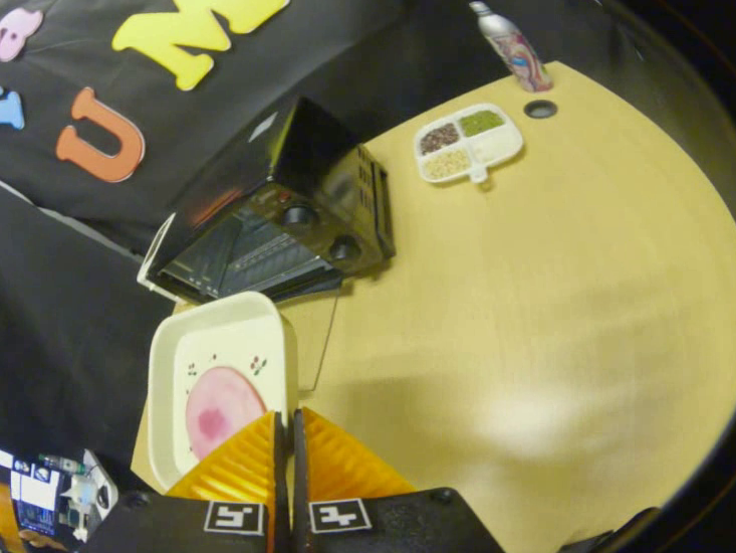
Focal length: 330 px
Depth to the cream tray at (x=201, y=340), please. Answer: 20.5 cm
Depth to the oven at (x=281, y=209), please. Answer: 31.5 cm
Depth to the surface at (x=92, y=411), please. Answer: 78.6 cm
Depth to the surface at (x=532, y=320), please. Answer: 27.1 cm
